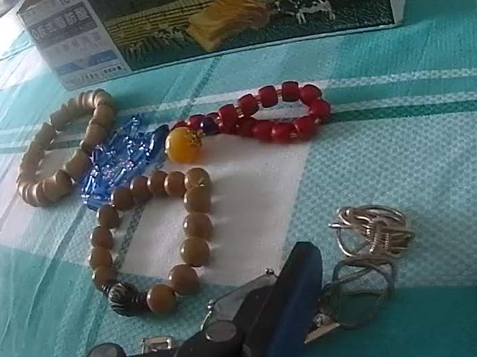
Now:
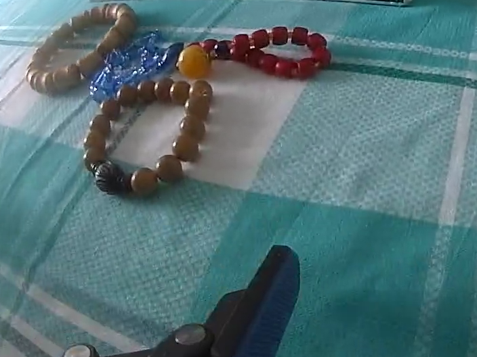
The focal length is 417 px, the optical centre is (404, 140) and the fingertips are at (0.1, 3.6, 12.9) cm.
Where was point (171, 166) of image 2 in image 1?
[185, 276]
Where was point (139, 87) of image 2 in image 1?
[131, 186]
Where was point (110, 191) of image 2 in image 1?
[128, 313]
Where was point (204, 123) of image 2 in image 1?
[209, 216]
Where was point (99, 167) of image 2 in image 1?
[111, 289]
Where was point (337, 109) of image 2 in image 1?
[351, 169]
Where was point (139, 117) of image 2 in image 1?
[139, 219]
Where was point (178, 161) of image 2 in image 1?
[191, 268]
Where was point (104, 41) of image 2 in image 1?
[86, 137]
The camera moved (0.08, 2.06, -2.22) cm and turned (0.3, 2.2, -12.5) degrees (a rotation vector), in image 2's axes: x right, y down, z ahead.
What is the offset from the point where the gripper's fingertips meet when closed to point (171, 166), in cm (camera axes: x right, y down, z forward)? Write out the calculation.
Match in image 1: (185, 276)
Lens distortion: too large to triangulate
Depth ≈ 14.6 cm
Right of the camera ≈ -9.2 cm
Down from the camera ≈ 1.0 cm
From the fingertips = (right, down, depth) - fingertips = (-9.2, 1.0, 14.6) - (0.1, 3.6, 12.9) = (-9.3, -2.6, 1.7) cm
If I closed now, would that point be between the fingertips? no
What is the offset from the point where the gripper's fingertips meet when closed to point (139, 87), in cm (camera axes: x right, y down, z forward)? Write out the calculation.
Match in image 1: (131, 186)
Lens distortion: too large to triangulate
Depth ≈ 17.6 cm
Right of the camera ≈ -13.2 cm
Down from the camera ≈ -2.7 cm
From the fingertips = (right, down, depth) - fingertips = (-13.2, -2.7, 17.6) - (0.1, 3.6, 12.9) = (-13.3, -6.3, 4.7) cm
If I closed now, would that point be between the fingertips? no
